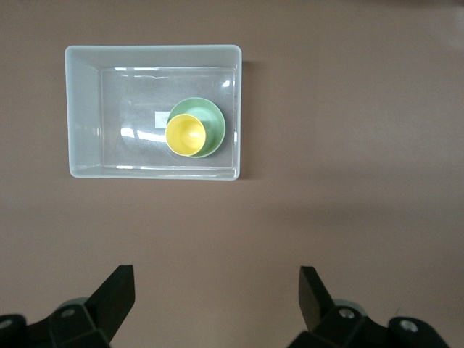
[request] Before the grasp: does the yellow cup fit within a 0.18 metres grip aperture?
[reply] yes
[request] Distance of the green bowl from the lens (meters)? Just the number.
[reply] 0.570
